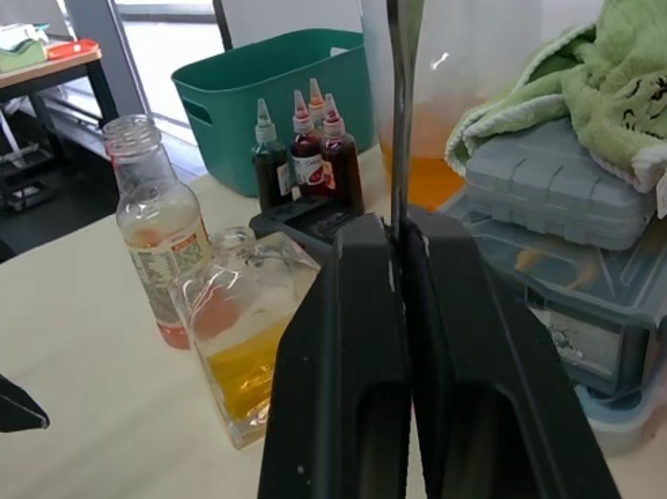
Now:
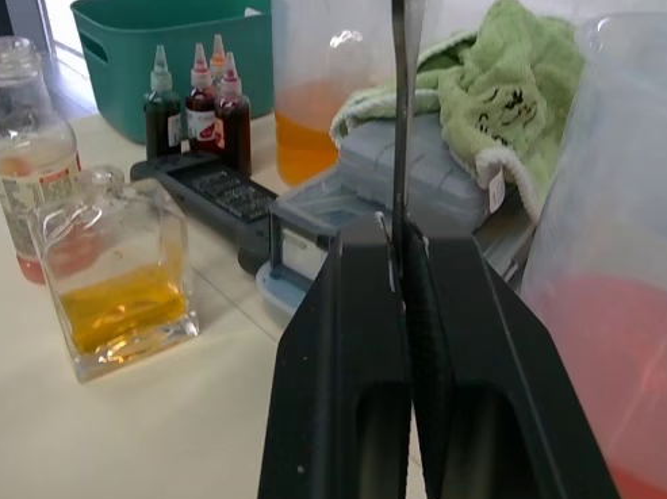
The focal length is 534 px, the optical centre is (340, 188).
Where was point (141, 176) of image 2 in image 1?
[265, 231]
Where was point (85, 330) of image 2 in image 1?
[234, 393]
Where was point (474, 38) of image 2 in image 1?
[592, 31]
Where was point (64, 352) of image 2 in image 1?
[216, 417]
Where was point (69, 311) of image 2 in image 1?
[217, 376]
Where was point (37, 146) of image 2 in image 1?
[165, 215]
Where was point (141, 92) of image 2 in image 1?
[248, 147]
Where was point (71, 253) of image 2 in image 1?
[211, 317]
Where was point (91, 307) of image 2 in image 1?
[236, 368]
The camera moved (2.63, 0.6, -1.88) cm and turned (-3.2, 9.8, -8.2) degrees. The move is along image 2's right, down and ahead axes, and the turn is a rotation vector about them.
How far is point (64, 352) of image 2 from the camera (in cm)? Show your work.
In image 1: (216, 417)
Lens distortion: small
Without the rotation = (216, 417) rotated by (3.2, -9.8, 8.2) degrees = (88, 368)
Disparity in x = 88 - 64 = 24 px
Pixels from centre = 88 - 340 = -252 px
Depth = (focal length * move right - pixels from centre * move ahead) / disparity = (534 * 2.63 - (-252) * (-1.88)) / 24 = (1404.42 - 473.76) / 24 = 930.66 / 24 = 38.8 cm
